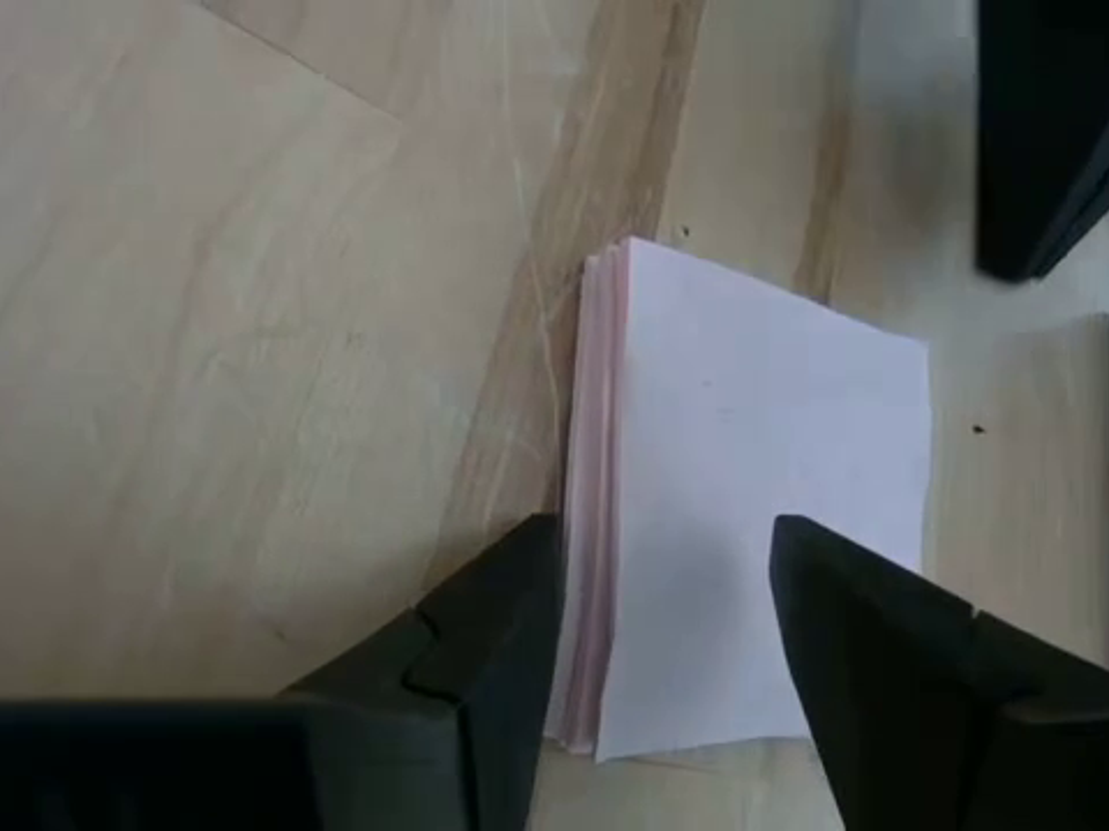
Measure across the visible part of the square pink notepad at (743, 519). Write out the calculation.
Physical size ≈ 7.7 cm
Endpoints: (725, 741), (763, 283)
Size in pixels = √((763 − 725)² + (741 − 283)²) = 460 px
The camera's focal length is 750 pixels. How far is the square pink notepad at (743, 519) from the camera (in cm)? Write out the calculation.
Distance from the camera = focal length × physical size / size in pixels = 750 × 7.7 / 460 = 12.6 cm
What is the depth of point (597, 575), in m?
0.108
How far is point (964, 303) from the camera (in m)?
0.195
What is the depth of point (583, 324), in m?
0.115
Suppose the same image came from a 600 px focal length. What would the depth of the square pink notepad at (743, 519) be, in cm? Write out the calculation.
Distance from the camera = focal length × physical size / size in pixels = 600 × 7.7 / 460 = 10.0 cm
